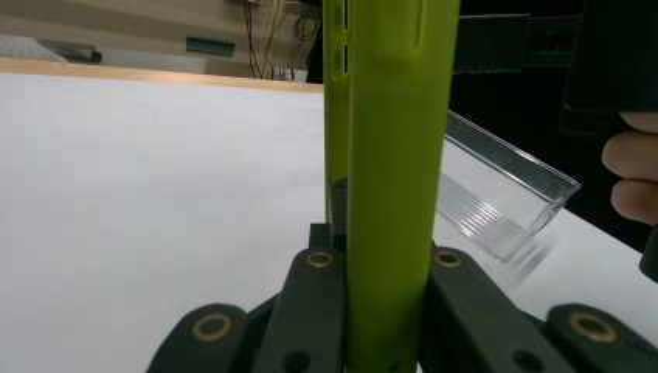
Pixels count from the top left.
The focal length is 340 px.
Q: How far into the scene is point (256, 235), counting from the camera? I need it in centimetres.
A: about 23.2 cm
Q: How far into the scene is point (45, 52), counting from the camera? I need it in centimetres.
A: about 148.0 cm
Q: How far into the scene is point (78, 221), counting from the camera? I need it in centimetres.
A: about 19.3 cm
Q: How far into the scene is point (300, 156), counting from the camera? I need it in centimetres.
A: about 35.0 cm
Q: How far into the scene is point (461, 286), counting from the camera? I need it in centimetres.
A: about 6.6 cm
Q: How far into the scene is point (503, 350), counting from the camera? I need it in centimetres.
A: about 4.9 cm
